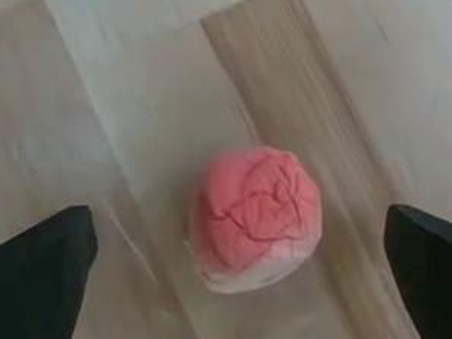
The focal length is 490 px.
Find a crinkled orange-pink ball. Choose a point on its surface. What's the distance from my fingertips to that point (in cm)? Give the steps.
Where the fingertips would meet: at (254, 227), depth ≈ 10.9 cm
Crinkled orange-pink ball: at (256, 218), depth ≈ 9.6 cm
Ahead = object depth - fingertip depth = 9.6 - 10.9 = -1.3 cm
Right of the fingertips ≈ -0.1 cm
Down from the fingertips ≈ -0.4 cm
Distance = sqrt(ahead^2 + right^2 + down^2) = sqrt((-1.3)^2 + (-0.1)^2 + (-0.4)^2) = 1.4 cm
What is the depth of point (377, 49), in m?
0.12
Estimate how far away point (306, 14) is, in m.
0.12
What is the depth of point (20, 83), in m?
0.11
